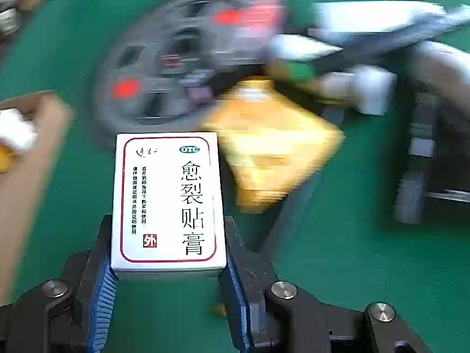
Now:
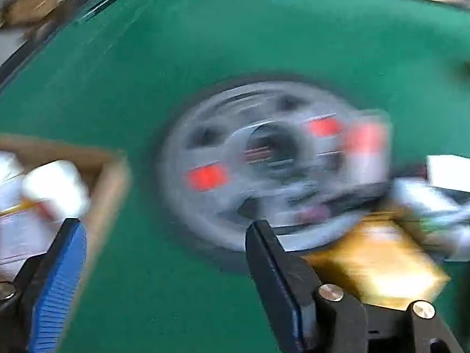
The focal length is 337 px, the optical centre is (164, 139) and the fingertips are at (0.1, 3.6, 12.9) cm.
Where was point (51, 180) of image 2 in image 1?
[2, 123]
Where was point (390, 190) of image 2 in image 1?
[268, 50]
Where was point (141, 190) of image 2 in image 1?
[81, 114]
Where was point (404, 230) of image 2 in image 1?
[290, 90]
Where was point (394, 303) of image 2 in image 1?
[264, 163]
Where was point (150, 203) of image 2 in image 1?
[87, 122]
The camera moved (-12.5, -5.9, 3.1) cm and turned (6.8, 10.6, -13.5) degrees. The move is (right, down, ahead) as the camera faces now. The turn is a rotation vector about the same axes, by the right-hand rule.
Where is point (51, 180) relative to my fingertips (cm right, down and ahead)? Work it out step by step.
Match in image 1: (2, 123)
Lens distortion: too large to triangulate
Depth ≈ 24.6 cm
Right of the camera ≈ -8.6 cm
Down from the camera ≈ 3.1 cm
From the fingertips = (right, down, depth) − fingertips = (-8.6, 3.1, 24.6) − (0.1, 3.6, 12.9) = (-8.7, -0.5, 11.7) cm
Is that point where the fingertips would close? no
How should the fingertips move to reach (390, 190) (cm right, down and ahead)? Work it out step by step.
Match in image 1: (268, 50)
Lens distortion: too large to triangulate
Depth ≈ 22.3 cm
Right of the camera ≈ 18.1 cm
Down from the camera ≈ 4.1 cm
From the fingertips = (right, down, depth) − fingertips = (18.1, 4.1, 22.3) − (0.1, 3.6, 12.9) = (18.0, 0.5, 9.4) cm
Is that point where the fingertips would close? no
